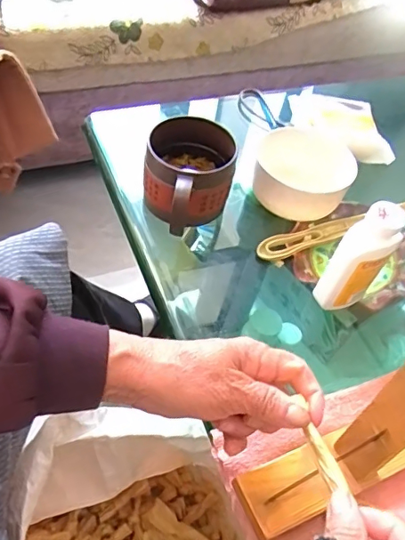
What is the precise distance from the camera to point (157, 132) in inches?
21.01

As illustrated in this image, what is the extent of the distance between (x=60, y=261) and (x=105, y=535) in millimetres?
397

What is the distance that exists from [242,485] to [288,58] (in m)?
1.010

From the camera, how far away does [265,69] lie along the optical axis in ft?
3.741

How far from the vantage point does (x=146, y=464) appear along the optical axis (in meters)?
0.645

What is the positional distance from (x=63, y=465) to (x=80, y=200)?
725mm

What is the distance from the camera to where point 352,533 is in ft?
0.888

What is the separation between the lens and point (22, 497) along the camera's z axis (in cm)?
51.0

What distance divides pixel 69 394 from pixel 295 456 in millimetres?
182

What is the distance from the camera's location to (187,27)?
0.996 meters

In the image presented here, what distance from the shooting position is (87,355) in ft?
0.991

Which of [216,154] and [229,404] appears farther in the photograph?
[216,154]

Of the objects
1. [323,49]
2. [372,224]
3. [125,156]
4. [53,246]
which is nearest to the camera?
[372,224]

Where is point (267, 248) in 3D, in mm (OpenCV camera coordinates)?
(68, -23, 534)

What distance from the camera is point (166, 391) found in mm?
308

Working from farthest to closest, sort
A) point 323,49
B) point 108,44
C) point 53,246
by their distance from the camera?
point 323,49, point 108,44, point 53,246

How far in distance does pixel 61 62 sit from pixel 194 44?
0.276 metres

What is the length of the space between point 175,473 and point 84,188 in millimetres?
714

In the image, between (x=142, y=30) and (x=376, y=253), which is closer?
(x=376, y=253)

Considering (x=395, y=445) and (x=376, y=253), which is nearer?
(x=395, y=445)

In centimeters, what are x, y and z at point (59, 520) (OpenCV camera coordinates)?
(-19.4, 33.9, 64.9)

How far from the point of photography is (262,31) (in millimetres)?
1048

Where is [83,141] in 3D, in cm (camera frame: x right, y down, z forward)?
(-27.0, -28.9, 110.7)
